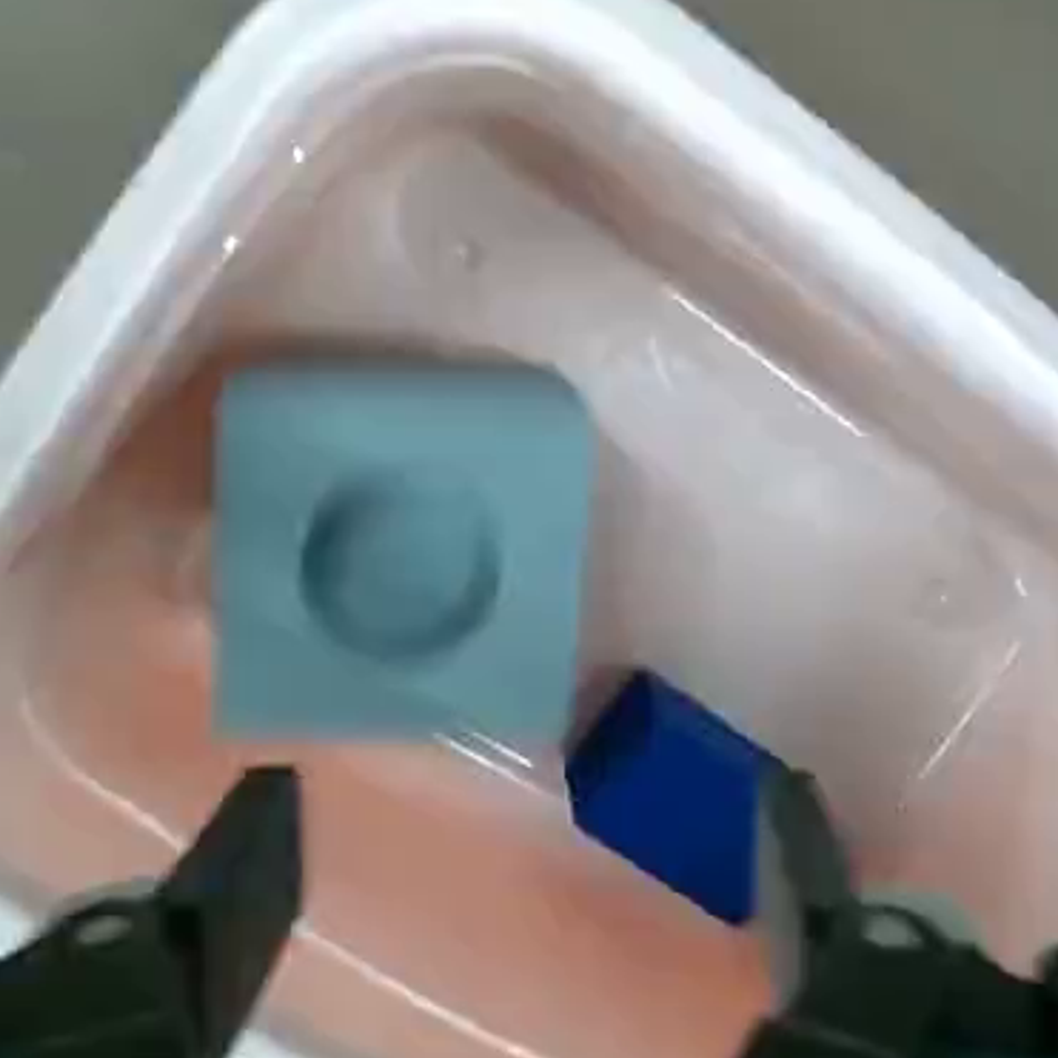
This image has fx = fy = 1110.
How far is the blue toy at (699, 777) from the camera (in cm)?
36.3
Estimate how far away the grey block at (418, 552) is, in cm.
30.9
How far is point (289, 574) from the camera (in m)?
0.30
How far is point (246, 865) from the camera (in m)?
0.12
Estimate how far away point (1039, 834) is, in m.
0.38
